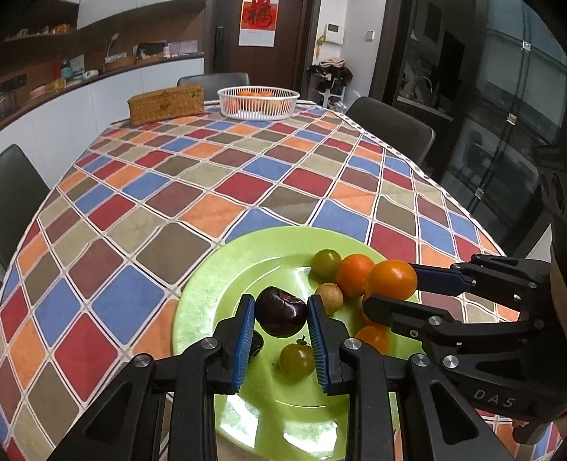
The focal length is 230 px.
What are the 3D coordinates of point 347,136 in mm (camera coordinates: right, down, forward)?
(182, -267, 593)

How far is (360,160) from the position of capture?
47.0 cm

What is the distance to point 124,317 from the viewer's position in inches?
6.47

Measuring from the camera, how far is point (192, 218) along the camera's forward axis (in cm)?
27.3

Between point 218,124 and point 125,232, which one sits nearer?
point 125,232

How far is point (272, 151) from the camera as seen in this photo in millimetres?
440

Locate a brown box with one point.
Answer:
[166,103]

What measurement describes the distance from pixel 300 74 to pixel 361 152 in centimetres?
192.1

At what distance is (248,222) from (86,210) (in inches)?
10.89

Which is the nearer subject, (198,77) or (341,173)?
(341,173)

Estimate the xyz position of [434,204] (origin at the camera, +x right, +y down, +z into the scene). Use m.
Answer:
(0.299, -0.055, 0.380)

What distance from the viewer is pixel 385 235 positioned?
289mm

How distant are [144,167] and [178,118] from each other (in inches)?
13.94

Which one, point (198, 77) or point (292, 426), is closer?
point (292, 426)

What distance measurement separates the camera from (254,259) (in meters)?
0.217

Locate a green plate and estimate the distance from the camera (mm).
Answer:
(246, 258), 214 mm

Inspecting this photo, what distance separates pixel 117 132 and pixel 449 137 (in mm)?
1642

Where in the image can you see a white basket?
(259, 102)

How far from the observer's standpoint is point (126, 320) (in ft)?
0.535

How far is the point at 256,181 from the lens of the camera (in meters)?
0.349
